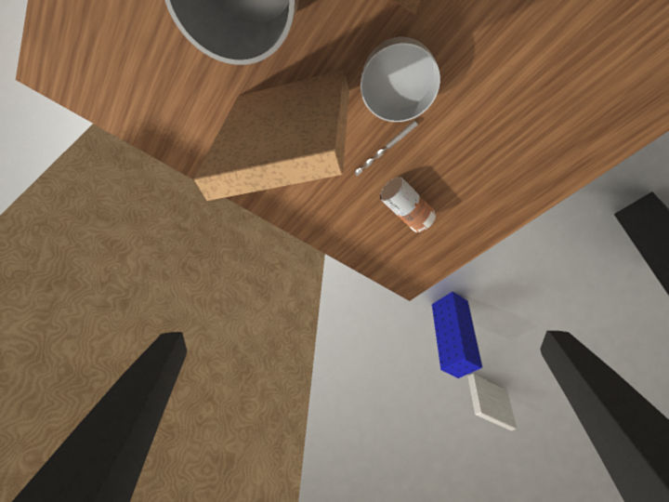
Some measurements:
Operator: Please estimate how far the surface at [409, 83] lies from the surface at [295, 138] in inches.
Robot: 6
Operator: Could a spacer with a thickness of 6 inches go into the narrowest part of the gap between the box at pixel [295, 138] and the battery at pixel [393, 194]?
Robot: nope
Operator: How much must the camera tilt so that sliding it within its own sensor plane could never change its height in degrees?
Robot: 45
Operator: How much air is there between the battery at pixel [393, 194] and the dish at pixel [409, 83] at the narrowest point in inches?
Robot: 3
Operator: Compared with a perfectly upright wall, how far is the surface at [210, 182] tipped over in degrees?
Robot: 90
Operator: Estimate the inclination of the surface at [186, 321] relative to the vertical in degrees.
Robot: 0
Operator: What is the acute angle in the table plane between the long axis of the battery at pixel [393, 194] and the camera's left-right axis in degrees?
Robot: 46
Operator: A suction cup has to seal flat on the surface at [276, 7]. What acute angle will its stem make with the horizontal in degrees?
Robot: 90
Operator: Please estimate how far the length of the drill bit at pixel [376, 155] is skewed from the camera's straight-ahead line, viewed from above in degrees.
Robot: 39
